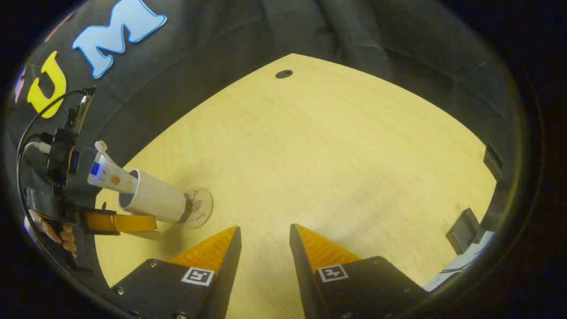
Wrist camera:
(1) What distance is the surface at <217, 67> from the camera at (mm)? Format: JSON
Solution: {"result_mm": 496}
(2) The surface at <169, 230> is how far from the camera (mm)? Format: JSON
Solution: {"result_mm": 245}
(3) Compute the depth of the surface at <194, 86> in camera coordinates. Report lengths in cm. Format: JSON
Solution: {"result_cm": 50.2}
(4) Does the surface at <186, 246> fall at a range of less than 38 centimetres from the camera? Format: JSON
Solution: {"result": true}
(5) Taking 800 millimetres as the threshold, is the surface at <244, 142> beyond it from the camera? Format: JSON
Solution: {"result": false}
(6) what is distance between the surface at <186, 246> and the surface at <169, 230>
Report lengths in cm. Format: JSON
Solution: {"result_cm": 5.7}
